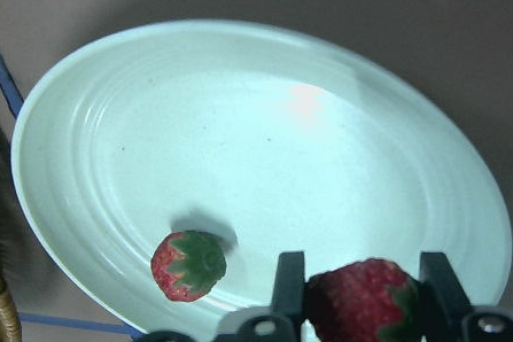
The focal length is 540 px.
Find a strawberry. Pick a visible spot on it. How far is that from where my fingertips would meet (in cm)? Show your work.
Where the fingertips would meet: pixel (364, 281), depth ≈ 15.9 cm
Strawberry: pixel (360, 306), depth ≈ 13.1 cm
Forward = object depth − fingertip depth = 13.1 − 15.9 = -2.8 cm
Right of the fingertips ≈ -0.3 cm
Down from the fingertips ≈ 0.0 cm
Total distance = √(forward² + right² + down²) = √((-2.8)² + (-0.3)² + 0.0²) = 2.8 cm
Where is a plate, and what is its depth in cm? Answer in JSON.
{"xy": [262, 135], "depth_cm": 20.4}
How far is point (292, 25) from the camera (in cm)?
17.8
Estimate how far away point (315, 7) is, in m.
0.172
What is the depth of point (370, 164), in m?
0.204
